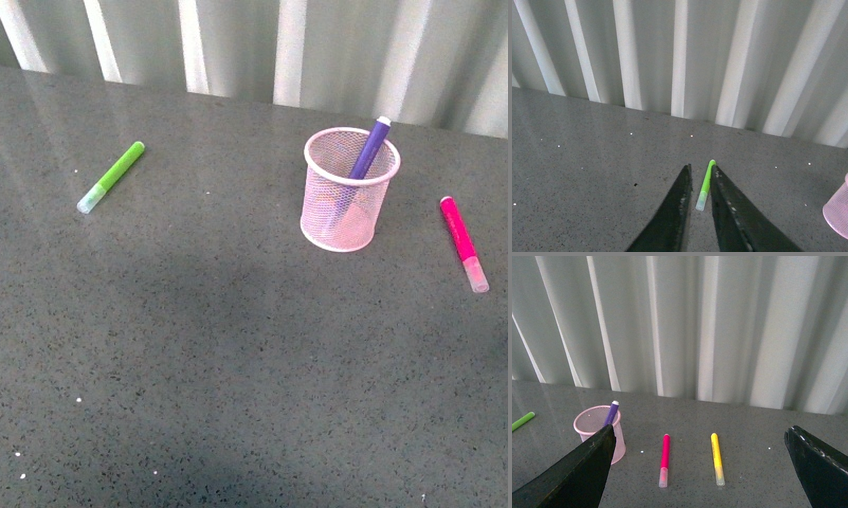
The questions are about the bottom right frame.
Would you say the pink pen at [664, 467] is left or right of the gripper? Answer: Left.
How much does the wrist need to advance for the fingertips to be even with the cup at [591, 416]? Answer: About 27.0 centimeters.
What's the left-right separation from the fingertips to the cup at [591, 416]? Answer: 19.6 centimeters left.
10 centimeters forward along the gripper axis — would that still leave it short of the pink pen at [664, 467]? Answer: Yep.
